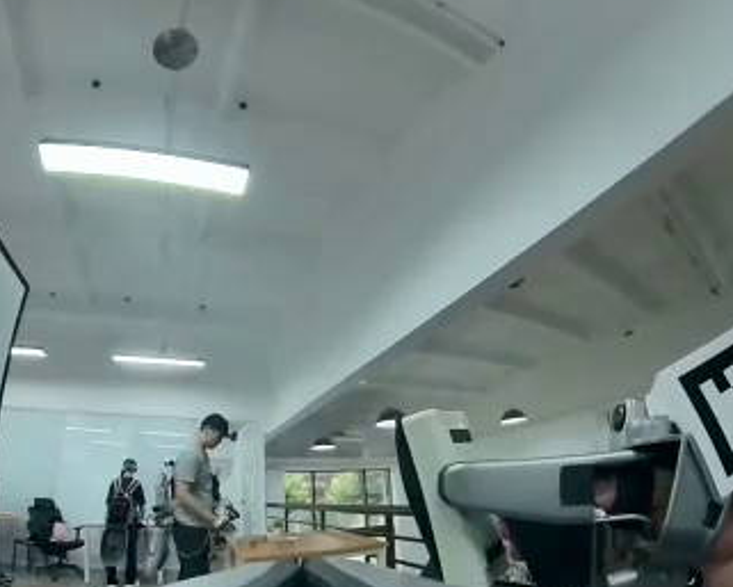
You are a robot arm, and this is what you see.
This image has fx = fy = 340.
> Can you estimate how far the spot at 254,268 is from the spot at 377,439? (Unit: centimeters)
about 286.9 centimeters
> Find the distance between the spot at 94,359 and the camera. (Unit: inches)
about 161.9 inches
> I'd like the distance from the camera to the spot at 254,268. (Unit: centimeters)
about 390.3 centimeters
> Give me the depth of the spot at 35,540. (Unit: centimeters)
about 216.1 centimeters
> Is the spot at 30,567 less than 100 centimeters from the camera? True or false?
false
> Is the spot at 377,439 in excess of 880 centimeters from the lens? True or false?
false
